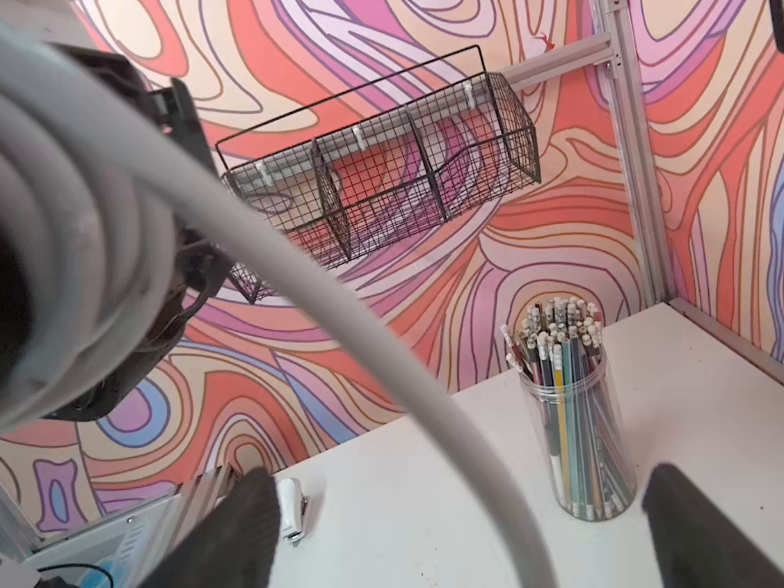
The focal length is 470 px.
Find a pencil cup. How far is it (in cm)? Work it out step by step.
Position in the image: (576, 416)
Edge pixels: (542, 452), (620, 432)
Apparent span = sqrt((620 - 542)^2 + (452 - 432)^2) = 81 px
Physical span ≈ 7.6 cm
Distance from the camera = focal length * physical span / apparent span = 470 * 7.6 / 81 = 44.1 cm
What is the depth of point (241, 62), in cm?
58.2
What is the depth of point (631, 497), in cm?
45.1
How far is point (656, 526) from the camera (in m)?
0.093
